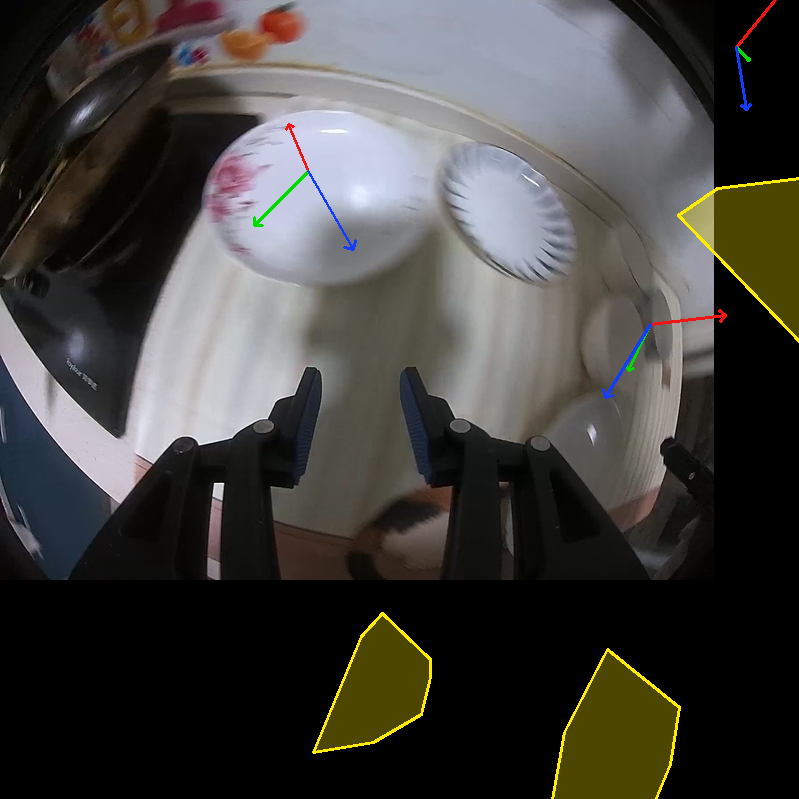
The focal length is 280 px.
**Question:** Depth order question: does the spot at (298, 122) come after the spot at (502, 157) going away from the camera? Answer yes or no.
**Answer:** no

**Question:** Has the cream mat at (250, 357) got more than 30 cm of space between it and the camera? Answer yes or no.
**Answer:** no

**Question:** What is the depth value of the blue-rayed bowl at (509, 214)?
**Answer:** 28.7 cm

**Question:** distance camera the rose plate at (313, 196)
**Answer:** 25.4 cm

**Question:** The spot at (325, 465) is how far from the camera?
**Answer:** 20.6 cm

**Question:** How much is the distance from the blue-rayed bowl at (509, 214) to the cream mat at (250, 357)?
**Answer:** 32.4 cm

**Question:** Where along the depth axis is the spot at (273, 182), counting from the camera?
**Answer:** 24.6 cm

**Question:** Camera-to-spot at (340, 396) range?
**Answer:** 22.2 cm

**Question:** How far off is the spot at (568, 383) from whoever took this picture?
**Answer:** 24.6 cm

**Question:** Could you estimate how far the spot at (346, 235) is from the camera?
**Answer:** 24.8 cm

